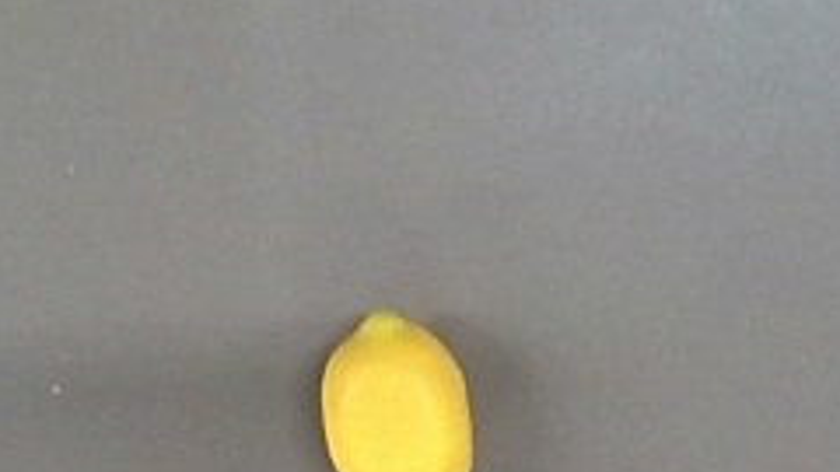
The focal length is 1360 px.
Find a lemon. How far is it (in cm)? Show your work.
Location: (397, 424)
Edge pixels: (323, 419), (474, 419)
Span in pixels = 474 - 323 = 151 px
True span ≈ 6.2 cm
Depth = focal length · true span / span in pixels = 1360 · 6.2 / 151 = 55.8 cm
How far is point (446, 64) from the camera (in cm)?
57.3
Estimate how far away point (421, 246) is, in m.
0.59
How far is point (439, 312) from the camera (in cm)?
59.5
